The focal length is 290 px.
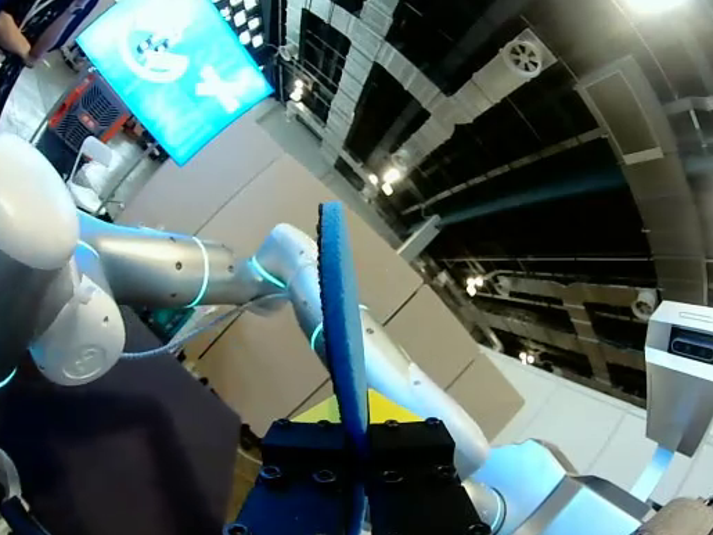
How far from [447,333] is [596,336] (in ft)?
17.91

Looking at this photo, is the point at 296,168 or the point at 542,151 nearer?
the point at 296,168

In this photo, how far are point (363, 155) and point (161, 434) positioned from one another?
775.8 centimetres

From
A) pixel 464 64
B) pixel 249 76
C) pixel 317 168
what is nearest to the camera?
pixel 249 76

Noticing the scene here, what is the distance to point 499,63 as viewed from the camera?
9.663ft

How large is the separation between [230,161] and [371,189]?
6204 mm

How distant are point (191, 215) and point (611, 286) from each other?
20.736ft

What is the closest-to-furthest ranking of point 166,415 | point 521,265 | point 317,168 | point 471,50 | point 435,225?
point 166,415, point 471,50, point 521,265, point 435,225, point 317,168

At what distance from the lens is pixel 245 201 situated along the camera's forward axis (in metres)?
2.17

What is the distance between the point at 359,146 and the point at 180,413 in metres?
7.62

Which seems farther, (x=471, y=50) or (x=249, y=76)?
(x=471, y=50)

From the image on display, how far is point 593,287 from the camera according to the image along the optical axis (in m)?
4.28

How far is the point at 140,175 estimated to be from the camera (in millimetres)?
3967

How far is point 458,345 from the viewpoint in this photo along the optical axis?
7.099 feet

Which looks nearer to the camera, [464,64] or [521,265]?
[464,64]

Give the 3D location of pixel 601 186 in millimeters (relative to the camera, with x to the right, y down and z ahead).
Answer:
(3537, -1223, 3020)

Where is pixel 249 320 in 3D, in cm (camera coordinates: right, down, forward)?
(-78.1, 38.5, 202.0)

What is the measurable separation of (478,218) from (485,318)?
330.2cm

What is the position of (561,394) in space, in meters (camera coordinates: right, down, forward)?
(1.850, 1.127, 1.984)

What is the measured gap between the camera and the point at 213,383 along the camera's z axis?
1925mm

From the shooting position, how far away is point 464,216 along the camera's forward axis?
5957mm

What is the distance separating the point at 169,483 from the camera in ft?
1.31

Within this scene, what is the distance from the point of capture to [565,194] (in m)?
3.67
